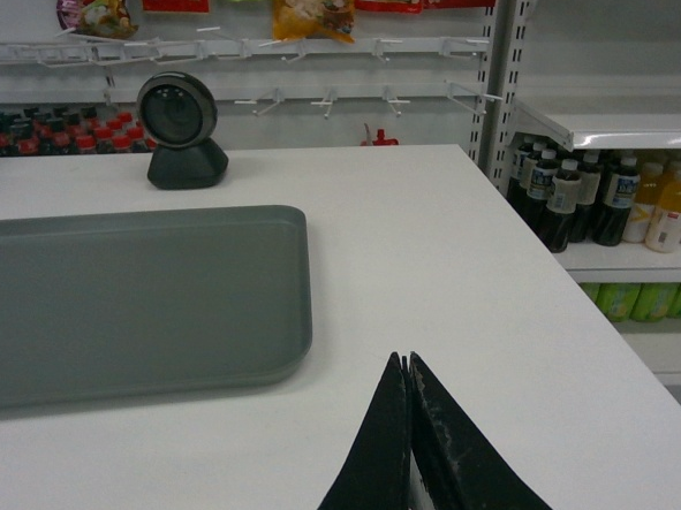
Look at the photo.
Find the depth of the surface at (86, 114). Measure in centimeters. Close to 111.9 cm.
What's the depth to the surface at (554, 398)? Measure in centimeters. Somewhere near 29.2 cm.
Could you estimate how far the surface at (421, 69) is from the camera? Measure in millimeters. Estimated at 1108 mm.
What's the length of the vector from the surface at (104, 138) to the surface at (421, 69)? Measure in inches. About 28.4 in.
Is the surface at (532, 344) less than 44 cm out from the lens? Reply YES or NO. YES
